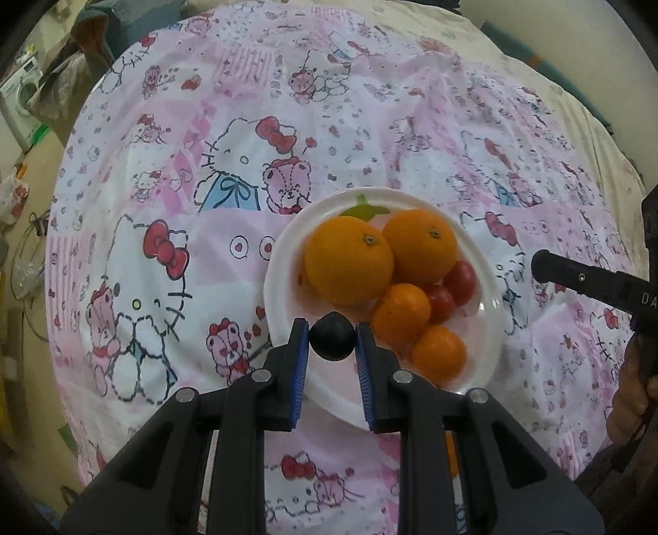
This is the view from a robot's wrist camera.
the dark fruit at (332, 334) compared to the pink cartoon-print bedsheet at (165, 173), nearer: the dark fruit
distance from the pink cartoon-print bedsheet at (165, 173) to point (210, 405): 197 mm
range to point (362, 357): 93 mm
